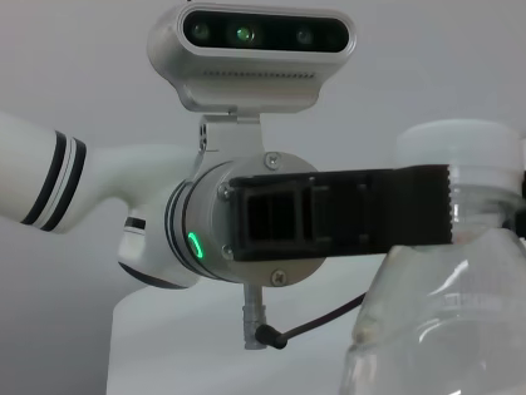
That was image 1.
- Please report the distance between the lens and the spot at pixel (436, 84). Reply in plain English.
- Maybe 83.5 centimeters.
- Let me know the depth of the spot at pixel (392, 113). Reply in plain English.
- 84.0 centimeters or so.
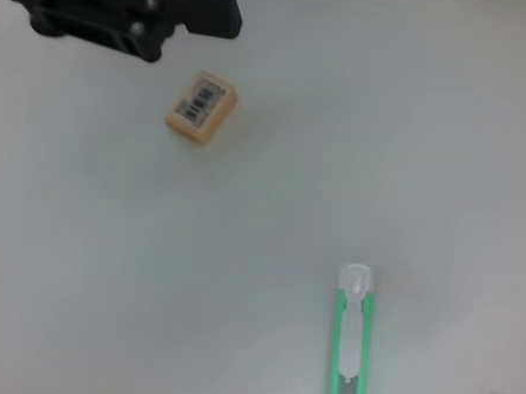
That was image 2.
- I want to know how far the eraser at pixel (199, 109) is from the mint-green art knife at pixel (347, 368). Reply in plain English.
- It's about 13.9 centimeters.
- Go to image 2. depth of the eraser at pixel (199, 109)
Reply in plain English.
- 34.1 centimeters, roughly.
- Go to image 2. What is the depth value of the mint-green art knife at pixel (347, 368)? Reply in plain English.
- Depth: 29.0 centimeters.
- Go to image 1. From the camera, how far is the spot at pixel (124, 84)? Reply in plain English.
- Depth: 78.6 centimeters.
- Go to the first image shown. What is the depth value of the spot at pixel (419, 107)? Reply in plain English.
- Around 84.1 centimeters.
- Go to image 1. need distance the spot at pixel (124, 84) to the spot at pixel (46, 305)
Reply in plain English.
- 26.4 centimeters
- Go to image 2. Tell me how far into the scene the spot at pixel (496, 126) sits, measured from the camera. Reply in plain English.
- The depth is 33.0 centimeters.
